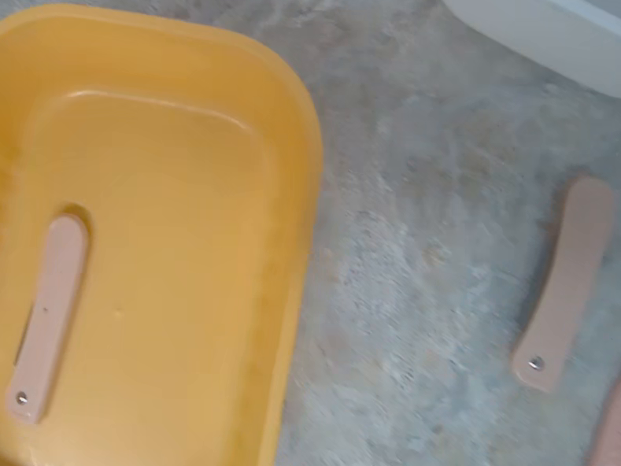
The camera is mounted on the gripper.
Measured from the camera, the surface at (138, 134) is 10.8 inches away.
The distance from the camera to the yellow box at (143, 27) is 8.6 inches.
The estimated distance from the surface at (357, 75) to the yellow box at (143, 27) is 4.9 inches.
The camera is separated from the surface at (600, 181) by 11.9 inches.
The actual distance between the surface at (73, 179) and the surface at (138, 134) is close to 1.7 inches.
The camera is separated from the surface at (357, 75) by 11.7 inches.
